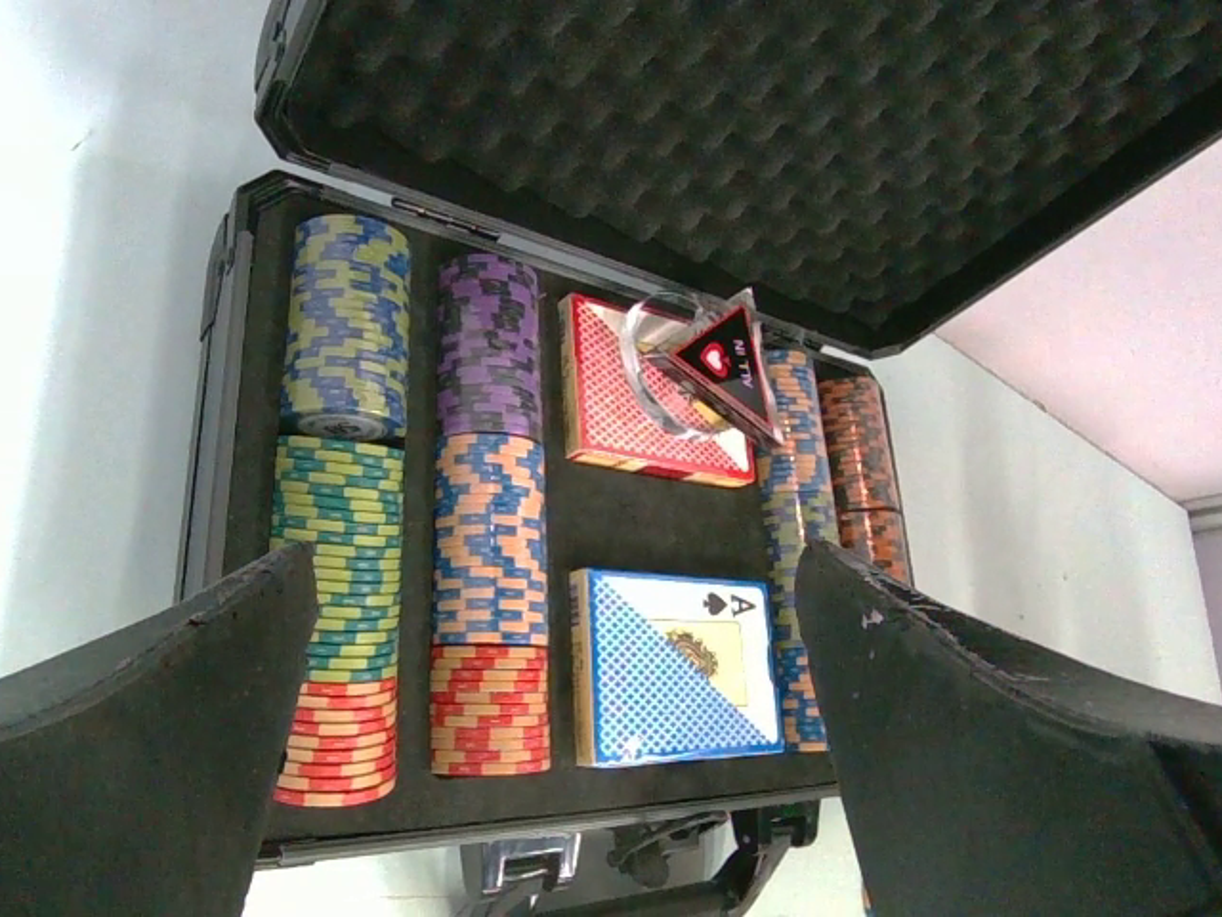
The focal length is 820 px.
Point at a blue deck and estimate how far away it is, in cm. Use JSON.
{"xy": [676, 663], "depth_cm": 29.4}
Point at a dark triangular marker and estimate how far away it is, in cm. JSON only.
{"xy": [724, 354], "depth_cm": 33.3}
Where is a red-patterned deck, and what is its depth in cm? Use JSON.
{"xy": [629, 398], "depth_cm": 31.7}
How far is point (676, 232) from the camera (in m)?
0.35
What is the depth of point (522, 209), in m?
0.31
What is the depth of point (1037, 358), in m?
0.62
